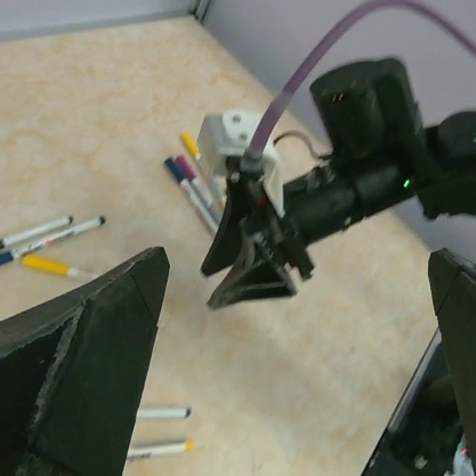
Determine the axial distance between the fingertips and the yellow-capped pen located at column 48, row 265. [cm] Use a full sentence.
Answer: In the gripper's forward direction, the gap from the tips to the yellow-capped pen located at column 48, row 265 measures 15.3 cm.
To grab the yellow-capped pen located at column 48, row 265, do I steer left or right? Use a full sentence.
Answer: For alignment with the yellow-capped pen located at column 48, row 265, the direction of travel is left.
